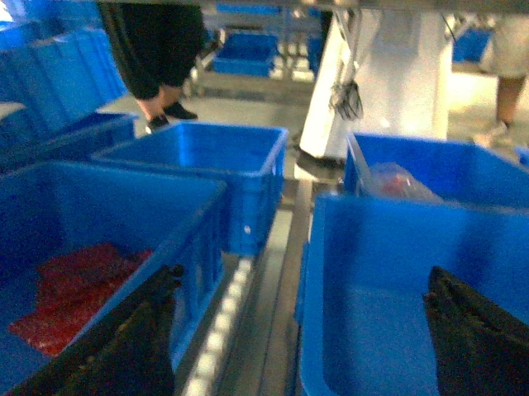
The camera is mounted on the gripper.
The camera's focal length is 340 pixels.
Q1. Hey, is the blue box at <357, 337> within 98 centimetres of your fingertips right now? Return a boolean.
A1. true

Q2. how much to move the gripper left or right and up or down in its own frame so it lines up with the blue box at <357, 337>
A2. right: 10.7 centimetres and down: 31.2 centimetres

